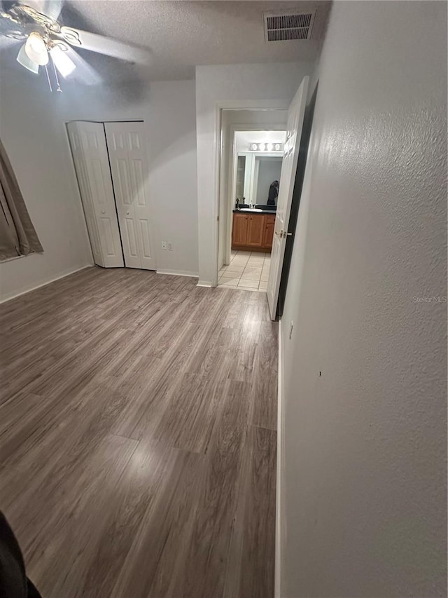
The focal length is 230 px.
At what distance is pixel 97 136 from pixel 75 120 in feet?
1.09

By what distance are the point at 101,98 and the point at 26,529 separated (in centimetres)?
416

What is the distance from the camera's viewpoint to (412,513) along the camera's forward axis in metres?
0.25

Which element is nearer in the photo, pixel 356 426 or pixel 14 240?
pixel 356 426

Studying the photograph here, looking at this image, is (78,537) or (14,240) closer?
(78,537)

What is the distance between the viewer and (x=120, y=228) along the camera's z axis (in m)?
3.64

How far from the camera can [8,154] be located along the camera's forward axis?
2.60 metres

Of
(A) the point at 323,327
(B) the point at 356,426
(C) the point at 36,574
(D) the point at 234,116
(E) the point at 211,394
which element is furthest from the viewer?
(D) the point at 234,116

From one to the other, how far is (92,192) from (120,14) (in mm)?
2278

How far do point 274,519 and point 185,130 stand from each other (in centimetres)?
367

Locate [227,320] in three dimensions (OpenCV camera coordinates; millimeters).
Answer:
(42, 228, 2529)

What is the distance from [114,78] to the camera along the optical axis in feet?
8.87

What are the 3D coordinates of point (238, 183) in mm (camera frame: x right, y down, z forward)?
(325, -2616, 5277)

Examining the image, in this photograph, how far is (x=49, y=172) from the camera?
10.2ft

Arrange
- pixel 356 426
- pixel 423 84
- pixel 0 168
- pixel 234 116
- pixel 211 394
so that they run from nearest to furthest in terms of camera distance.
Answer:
1. pixel 423 84
2. pixel 356 426
3. pixel 211 394
4. pixel 0 168
5. pixel 234 116

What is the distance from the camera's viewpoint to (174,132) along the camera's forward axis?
2.94m

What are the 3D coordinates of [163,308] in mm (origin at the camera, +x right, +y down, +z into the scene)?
(-709, 107, 2729)

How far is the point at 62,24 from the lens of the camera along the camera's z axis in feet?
5.70

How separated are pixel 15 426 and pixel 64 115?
3.80m

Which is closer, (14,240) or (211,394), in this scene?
(211,394)

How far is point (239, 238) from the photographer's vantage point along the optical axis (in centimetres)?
494

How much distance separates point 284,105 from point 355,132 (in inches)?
88.8

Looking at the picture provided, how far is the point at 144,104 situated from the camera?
2.93 m
